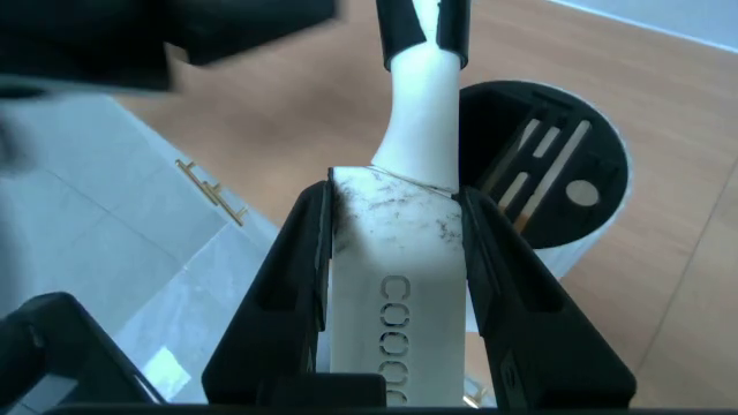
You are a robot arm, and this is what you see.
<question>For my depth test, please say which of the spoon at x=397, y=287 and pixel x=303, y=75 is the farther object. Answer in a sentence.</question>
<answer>The farther one is pixel x=303, y=75.</answer>
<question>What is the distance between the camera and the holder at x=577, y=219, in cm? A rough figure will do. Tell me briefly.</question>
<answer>Looks like 24cm.</answer>
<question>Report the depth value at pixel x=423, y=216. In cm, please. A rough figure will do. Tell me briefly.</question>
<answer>Roughly 13cm.</answer>
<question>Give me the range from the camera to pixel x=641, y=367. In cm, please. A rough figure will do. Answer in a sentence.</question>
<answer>It's roughly 36cm from the lens.</answer>
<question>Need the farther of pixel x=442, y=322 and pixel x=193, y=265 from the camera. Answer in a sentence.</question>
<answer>Pixel x=193, y=265 is further away.</answer>
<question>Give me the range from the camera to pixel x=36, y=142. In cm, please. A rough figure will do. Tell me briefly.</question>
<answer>Around 85cm.</answer>
